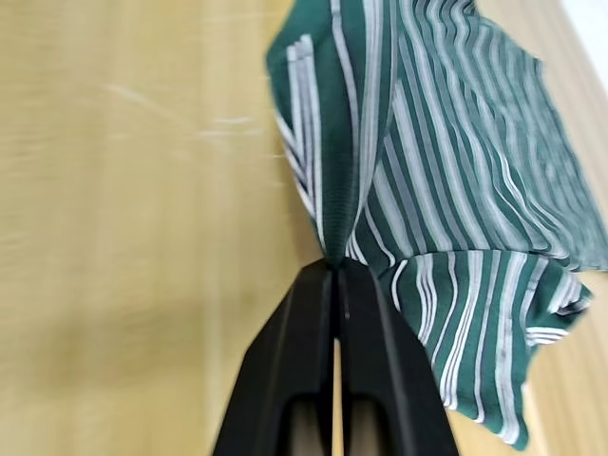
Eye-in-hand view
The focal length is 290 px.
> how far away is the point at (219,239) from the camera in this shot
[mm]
Close to 151 millimetres.
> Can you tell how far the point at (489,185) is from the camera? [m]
0.227 metres or so.
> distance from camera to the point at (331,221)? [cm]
About 9.0 centimetres.
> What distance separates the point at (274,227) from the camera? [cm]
Depth: 16.2 centimetres.
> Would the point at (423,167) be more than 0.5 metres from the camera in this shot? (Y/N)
N.
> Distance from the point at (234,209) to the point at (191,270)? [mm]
Roughly 40 millimetres.
